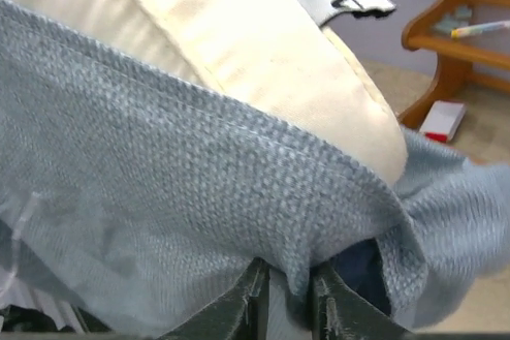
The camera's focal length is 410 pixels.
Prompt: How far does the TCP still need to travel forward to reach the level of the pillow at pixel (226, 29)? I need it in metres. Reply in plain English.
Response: Along where the gripper points, the separation between its tips and the pillow at pixel (226, 29) is 0.035 metres.

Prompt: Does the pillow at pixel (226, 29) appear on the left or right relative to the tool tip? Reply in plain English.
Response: To grasp the pillow at pixel (226, 29), the jaws have to slide left.

